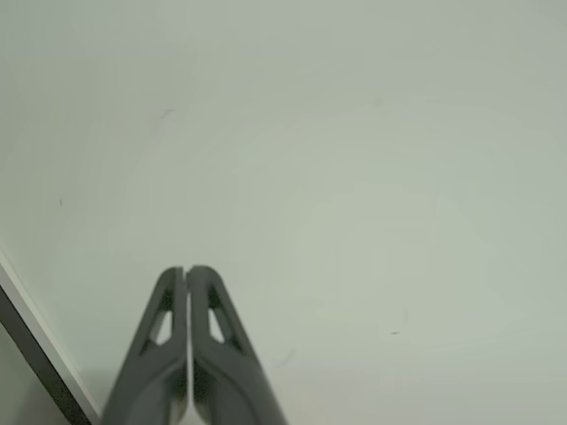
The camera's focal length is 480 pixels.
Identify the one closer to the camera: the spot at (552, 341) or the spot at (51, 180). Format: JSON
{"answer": "spot at (51, 180)"}
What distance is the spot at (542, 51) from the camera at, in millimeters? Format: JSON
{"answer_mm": 565}
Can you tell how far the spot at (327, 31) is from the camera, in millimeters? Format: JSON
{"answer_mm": 532}
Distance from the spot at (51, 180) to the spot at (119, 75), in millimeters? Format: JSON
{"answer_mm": 171}
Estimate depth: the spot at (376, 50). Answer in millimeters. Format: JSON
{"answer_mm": 548}
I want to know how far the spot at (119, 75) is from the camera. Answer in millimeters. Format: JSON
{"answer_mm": 529}
